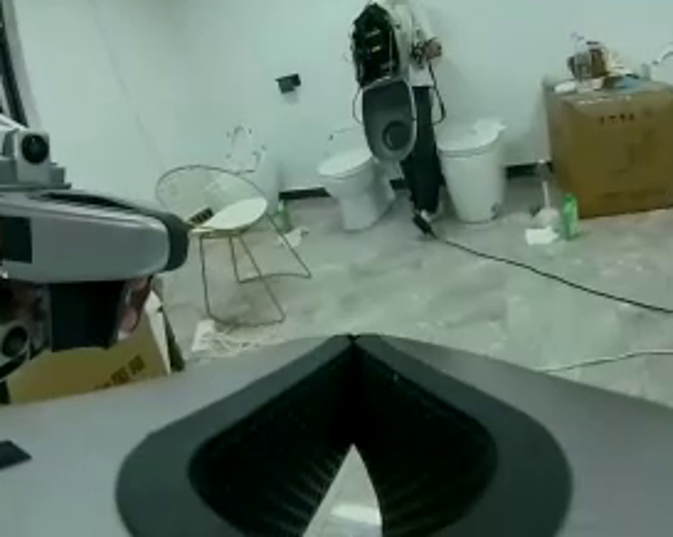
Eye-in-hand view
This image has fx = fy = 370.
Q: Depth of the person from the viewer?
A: 2.02 m
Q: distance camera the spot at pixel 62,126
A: 2.09 m
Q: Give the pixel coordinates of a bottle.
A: 568,218
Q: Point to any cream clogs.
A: The camera can't see the cream clogs from here.
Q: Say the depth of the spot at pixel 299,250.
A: 2.35 m
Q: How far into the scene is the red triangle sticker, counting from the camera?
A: The camera can't see the red triangle sticker from here.
